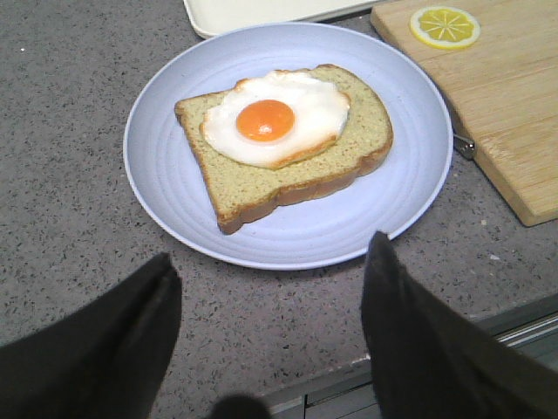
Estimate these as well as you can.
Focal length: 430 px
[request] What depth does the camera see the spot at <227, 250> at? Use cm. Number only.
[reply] 26.1
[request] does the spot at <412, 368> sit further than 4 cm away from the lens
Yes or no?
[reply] Yes
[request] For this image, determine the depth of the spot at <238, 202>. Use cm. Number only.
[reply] 27.1
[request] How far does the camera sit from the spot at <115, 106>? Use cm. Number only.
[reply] 36.1
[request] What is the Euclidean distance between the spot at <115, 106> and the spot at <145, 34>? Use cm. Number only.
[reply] 9.7
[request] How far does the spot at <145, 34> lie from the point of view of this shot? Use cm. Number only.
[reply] 41.6
